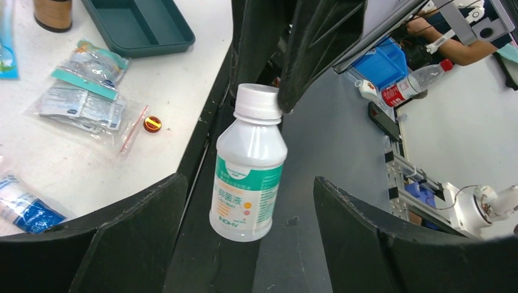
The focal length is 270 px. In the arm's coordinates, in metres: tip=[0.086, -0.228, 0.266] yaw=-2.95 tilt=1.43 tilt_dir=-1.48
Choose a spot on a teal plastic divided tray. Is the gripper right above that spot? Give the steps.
Teal plastic divided tray: pixel (143, 27)
Spot straight below the gripper: (240, 184)
Gap right in the picture ≈ -0.075 m
Gap up in the picture ≈ 0.360 m
Picture right, in the arm's axes = (cos(yaw), sin(yaw)) = (cos(-2.95), sin(-2.95)) = (-0.982, -0.190)
Picture up, in the arm's axes = (-sin(yaw), cos(yaw)) = (0.190, -0.982)
Move = gap right × picture right + gap up × picture up = -0.075 × (-0.982, -0.190) + 0.360 × (0.190, -0.982) = (0.142, -0.339) m
Target = tip + move = (0.086, -0.228) + (0.142, -0.339) = (0.228, -0.567) m
Distance to move = √(0.142² + (-0.339)²) = 0.368 m
Lined up (within 0.02 m)? 0.368 ≥ 0.02, so no
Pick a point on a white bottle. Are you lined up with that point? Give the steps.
White bottle: pixel (250, 146)
Spot straight below the gripper: (240, 184)
Gap right in the picture ≈ -0.004 m
Gap up in the picture ≈ 0.017 m
Picture right, in the arm's axes = (cos(yaw), sin(yaw)) = (cos(-2.95), sin(-2.95)) = (-0.982, -0.190)
Picture up, in the arm's axes = (-sin(yaw), cos(yaw)) = (0.190, -0.982)
Move = gap right × picture right + gap up × picture up = -0.004 × (-0.982, -0.190) + 0.017 × (0.190, -0.982) = (0.007, -0.016) m
Target = tip + move = (0.086, -0.228) + (0.007, -0.016) = (0.093, -0.244) m
Distance to move = √(0.007² + (-0.016)²) = 0.017 m
Lined up (within 0.02 m)? 0.017 < 0.02, so yes
